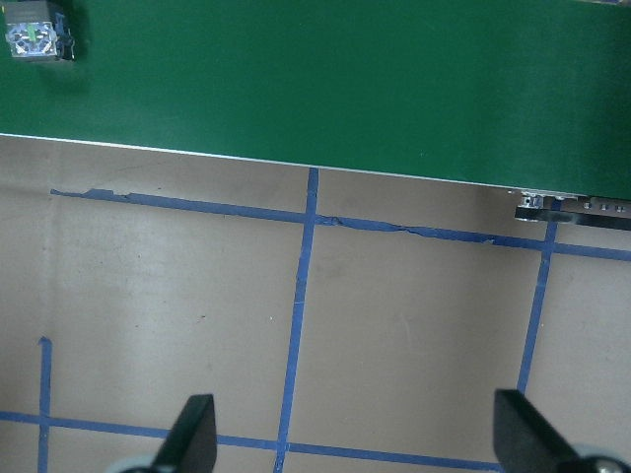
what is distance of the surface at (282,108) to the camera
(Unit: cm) Maybe 36.4 cm.
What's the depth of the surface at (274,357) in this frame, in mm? About 469 mm from the camera.
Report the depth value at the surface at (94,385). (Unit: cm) Approximately 47.0 cm.
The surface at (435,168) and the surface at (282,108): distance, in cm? Just about 13.1 cm.
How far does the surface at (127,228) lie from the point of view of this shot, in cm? 44.8 cm, roughly.
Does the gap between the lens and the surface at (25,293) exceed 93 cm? No
